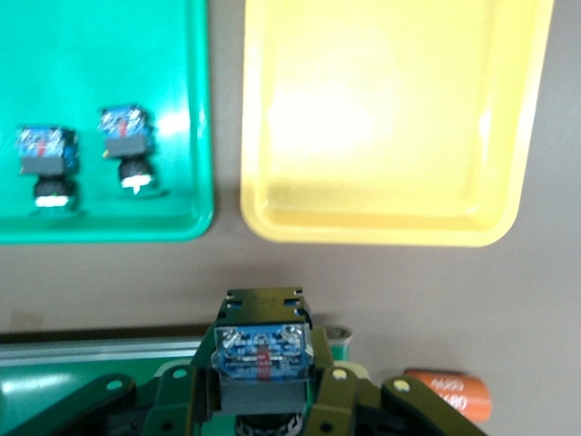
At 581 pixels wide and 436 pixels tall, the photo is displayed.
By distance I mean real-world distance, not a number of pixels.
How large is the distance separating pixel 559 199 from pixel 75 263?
0.499 meters

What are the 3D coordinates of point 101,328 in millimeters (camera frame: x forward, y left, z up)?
(350, 193, -109)

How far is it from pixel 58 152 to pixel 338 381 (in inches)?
11.61

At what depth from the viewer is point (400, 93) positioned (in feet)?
1.092

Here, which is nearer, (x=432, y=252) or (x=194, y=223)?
(x=194, y=223)

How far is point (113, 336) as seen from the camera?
0.353 m

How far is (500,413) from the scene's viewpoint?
415 mm

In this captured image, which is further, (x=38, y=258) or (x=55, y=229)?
(x=38, y=258)

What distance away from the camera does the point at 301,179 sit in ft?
1.115

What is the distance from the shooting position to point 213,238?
344mm

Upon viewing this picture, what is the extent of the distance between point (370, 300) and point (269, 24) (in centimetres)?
28.5

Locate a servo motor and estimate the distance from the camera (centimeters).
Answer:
(259,352), 12.9 centimeters

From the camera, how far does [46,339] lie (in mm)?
347

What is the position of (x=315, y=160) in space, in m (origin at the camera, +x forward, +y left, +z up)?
(0.337, -0.022, 0.057)

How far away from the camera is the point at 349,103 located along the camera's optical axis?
1.083 ft

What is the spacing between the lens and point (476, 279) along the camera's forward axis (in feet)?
1.243

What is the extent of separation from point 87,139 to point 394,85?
0.288 meters

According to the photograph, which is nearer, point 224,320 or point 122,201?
point 224,320
